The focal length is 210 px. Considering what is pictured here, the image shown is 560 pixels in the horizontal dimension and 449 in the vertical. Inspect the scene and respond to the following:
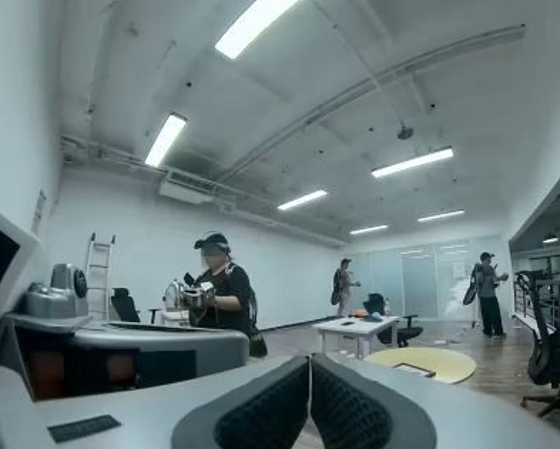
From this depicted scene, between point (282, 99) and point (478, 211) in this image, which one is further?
point (478, 211)

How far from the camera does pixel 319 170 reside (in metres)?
4.765

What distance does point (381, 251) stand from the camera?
6660 millimetres

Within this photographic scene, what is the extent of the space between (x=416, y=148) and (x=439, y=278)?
3968 millimetres

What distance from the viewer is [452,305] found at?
182.04 inches

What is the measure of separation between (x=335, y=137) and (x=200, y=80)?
227.1 cm

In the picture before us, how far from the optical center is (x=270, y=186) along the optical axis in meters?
5.582

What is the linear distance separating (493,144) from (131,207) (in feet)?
23.362

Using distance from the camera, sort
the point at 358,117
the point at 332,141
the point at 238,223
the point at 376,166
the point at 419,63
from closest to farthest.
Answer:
1. the point at 419,63
2. the point at 358,117
3. the point at 332,141
4. the point at 376,166
5. the point at 238,223

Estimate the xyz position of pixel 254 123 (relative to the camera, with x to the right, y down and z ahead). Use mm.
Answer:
(-406, -1524, 3177)

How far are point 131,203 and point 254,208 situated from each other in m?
2.747

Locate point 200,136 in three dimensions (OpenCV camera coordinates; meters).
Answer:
(-1.305, -1.437, 3.403)

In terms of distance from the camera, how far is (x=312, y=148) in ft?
13.237

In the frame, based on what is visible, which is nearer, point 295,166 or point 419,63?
point 419,63

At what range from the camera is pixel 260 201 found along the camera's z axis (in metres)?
5.666

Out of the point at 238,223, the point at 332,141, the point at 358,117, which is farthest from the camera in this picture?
the point at 238,223

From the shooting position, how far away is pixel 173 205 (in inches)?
174.68

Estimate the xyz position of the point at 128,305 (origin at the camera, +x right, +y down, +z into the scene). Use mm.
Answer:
(-2604, 1294, 3200)

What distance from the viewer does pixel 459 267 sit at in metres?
4.782

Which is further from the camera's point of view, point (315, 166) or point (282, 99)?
point (315, 166)

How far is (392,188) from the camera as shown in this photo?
5405 millimetres

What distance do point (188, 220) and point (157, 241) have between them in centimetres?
80.8

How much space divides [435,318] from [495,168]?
437.5 cm
